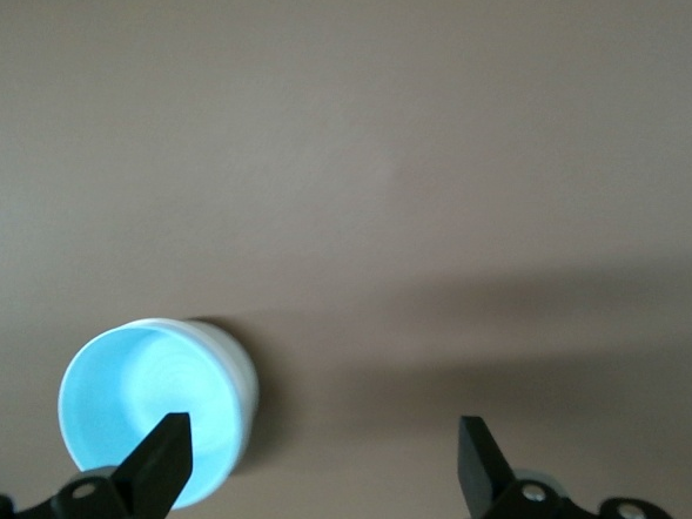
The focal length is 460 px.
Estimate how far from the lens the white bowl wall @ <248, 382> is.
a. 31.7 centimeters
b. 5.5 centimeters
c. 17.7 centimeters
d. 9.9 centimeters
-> a.
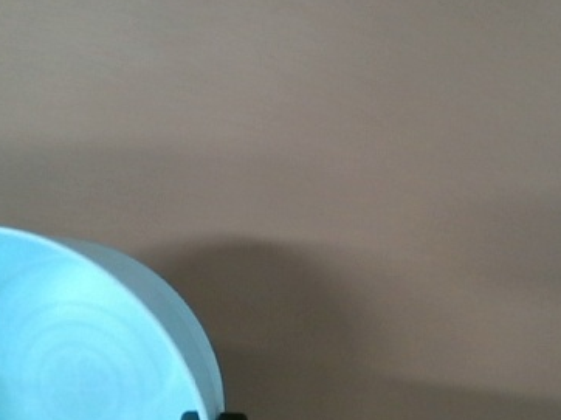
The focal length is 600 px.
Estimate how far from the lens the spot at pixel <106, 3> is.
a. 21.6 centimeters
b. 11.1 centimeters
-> a.
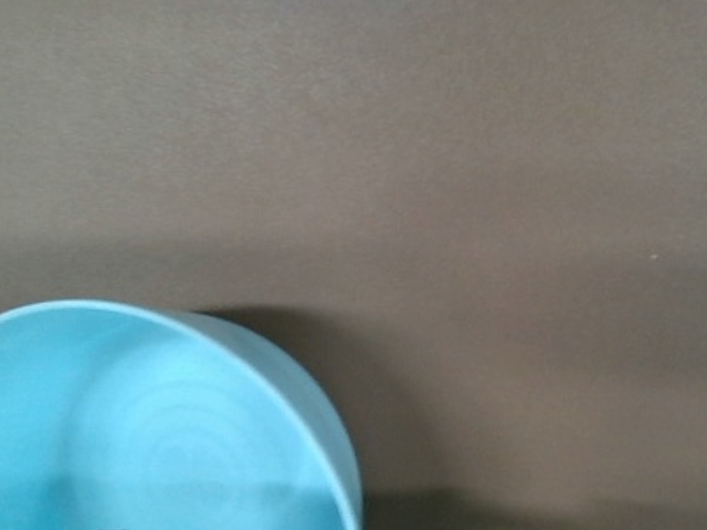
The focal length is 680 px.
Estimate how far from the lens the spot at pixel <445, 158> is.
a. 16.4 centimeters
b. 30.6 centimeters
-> a.
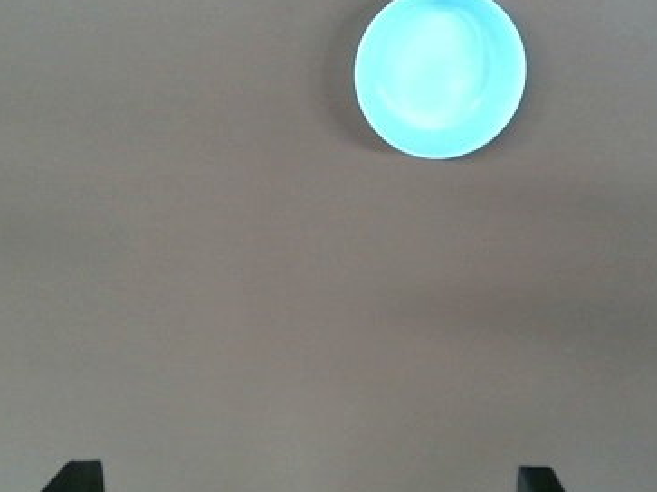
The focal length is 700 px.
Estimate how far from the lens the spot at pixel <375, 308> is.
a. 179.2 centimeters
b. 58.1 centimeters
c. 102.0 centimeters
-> b.
